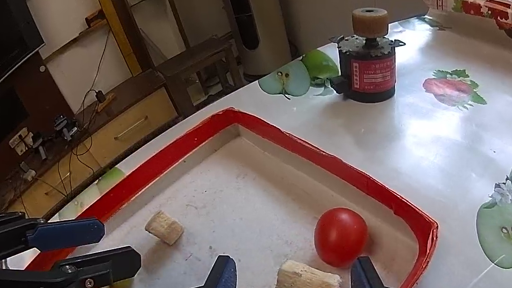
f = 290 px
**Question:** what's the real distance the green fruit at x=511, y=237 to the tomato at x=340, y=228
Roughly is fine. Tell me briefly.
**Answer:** roughly 0.12 m

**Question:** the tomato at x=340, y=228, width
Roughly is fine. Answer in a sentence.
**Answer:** It's about 0.03 m across.

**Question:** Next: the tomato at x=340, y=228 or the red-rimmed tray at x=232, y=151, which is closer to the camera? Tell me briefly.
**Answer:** Closer: the tomato

